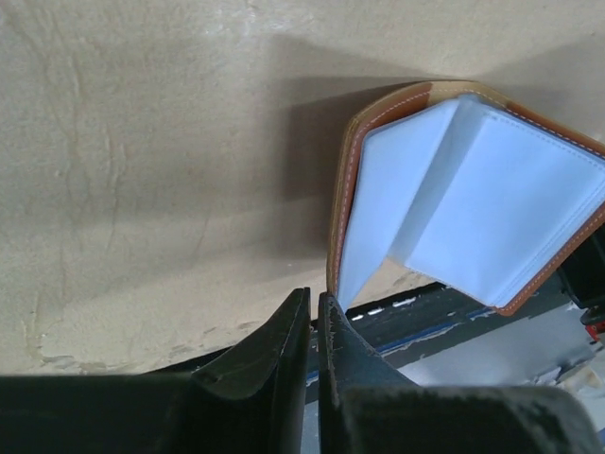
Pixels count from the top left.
fingers to the card holder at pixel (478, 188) forward along the gripper's pointing direction - 4 centimetres
left or right from the fingertips to the card holder - Right
